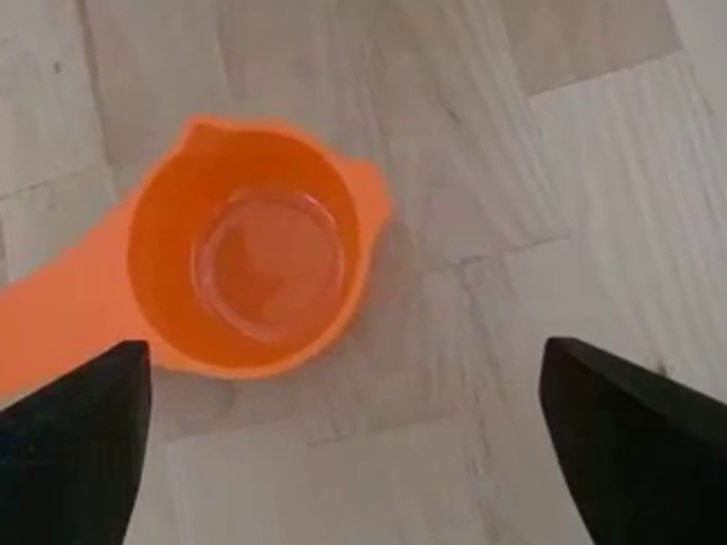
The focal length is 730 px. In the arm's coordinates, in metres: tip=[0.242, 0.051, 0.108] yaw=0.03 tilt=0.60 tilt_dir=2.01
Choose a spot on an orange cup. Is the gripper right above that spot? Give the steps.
Orange cup: at (241, 273)
Where the gripper would land: (413, 372)
Offset right in the image ≈ -0.053 m
Offset up in the image ≈ 0.033 m
Image right, in the arm's axes = (cos(yaw), sin(yaw)) = (cos(0.03), sin(0.03)) = (1.000, 0.030)
Image up, in the arm's axes = (-sin(yaw), cos(yaw)) = (-0.030, 1.000)
Move = offset right × image right + offset up × image up = -0.053 × (1.000, 0.030) + 0.033 × (-0.030, 1.000) = (-0.054, 0.031) m
New position = tip + move = (0.242, 0.051) + (-0.054, 0.031) = (0.188, 0.082) m
Length of the move = √((-0.054)² + 0.031²) = 0.062 m
Lined up (within 0.02 m)? 0.062 ≥ 0.02, so no
